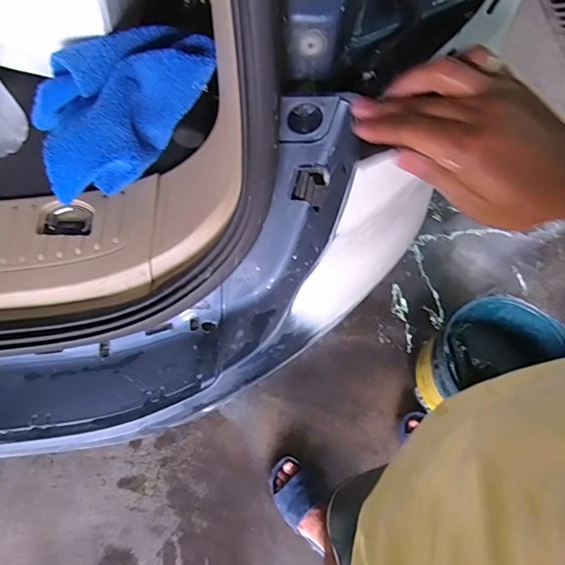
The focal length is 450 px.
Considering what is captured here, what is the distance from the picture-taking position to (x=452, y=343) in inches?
47.31

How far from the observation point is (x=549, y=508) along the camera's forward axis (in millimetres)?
253

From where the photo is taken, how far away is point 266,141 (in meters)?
0.35

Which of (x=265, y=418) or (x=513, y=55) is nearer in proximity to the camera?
(x=265, y=418)

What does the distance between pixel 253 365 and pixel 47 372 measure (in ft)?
0.78

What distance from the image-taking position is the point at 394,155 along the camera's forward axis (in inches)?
12.30

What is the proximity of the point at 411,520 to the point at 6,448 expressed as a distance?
436mm

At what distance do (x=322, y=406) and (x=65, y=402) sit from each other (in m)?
0.89

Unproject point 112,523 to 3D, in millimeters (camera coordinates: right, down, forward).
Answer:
(-440, 624, 1168)

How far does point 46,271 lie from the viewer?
0.50 meters

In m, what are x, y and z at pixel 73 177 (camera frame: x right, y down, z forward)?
(-0.223, -0.112, 0.482)

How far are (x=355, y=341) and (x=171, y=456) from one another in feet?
2.01

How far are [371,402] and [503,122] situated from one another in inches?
43.65

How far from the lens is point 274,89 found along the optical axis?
1.041ft

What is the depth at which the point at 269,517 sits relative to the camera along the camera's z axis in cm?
119.7

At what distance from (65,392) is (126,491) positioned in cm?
81.3

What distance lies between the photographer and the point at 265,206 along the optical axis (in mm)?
418

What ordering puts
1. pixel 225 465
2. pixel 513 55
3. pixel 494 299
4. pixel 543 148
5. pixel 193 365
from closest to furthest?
pixel 543 148
pixel 193 365
pixel 494 299
pixel 225 465
pixel 513 55

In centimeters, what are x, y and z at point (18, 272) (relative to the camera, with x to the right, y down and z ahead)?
(-29.4, -1.1, 50.1)

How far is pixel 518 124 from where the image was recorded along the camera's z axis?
0.29m

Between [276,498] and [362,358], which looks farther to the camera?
[362,358]

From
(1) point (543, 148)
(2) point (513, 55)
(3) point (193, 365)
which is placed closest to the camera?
(1) point (543, 148)
